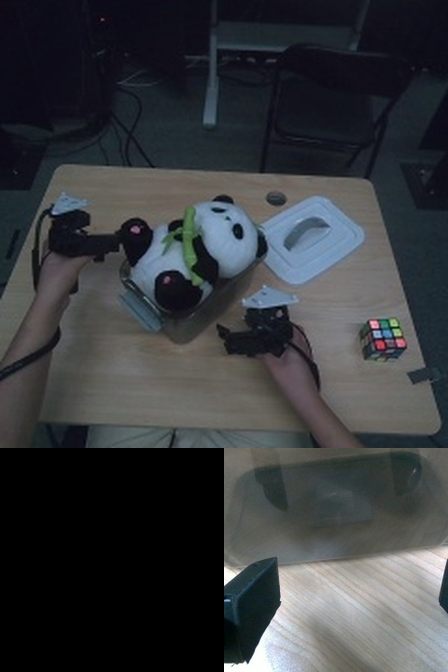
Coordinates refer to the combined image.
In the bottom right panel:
* **sensor-to-spot at (253, 589) distance:** 7.2 cm
* **farther from viewpoint the spot at (394, 480) vs the spot at (246, 554):** the spot at (246, 554)
* **closer to camera (the spot at (329, 585) vs the spot at (241, 527)):** the spot at (241, 527)
* **spatial distance the spot at (421, 486) to the spot at (253, 589):** 8.1 cm
* **the spot at (377, 580) depth beyond the spot at (421, 486):** 4.8 cm
* **3D distance between the spot at (241, 527) and the spot at (394, 480):** 7.8 cm
